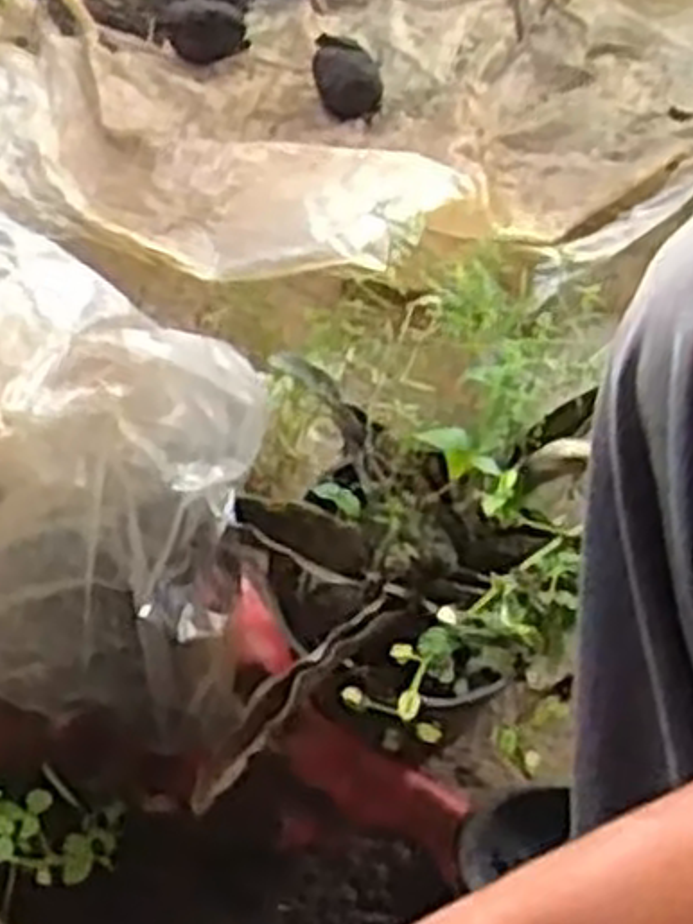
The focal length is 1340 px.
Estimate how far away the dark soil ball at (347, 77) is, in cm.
105.4
